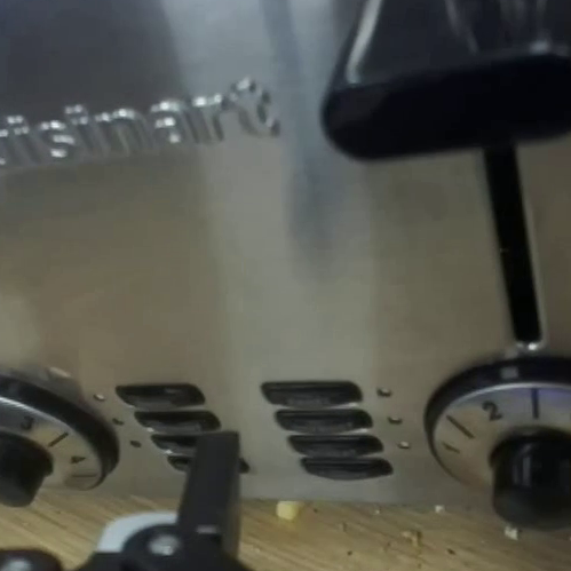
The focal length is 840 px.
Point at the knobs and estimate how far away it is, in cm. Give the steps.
Pixel: (541, 477)
Edges: (541, 433), (541, 530)
Size in the image = 530 - 433 = 97 px
Real size ≈ 2.1 cm
Distance = focal length · real size / size in the image = 840 · 2.1 / 97 = 18.2 cm
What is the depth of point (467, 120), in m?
0.102
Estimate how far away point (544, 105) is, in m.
0.099
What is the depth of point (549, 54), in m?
0.095
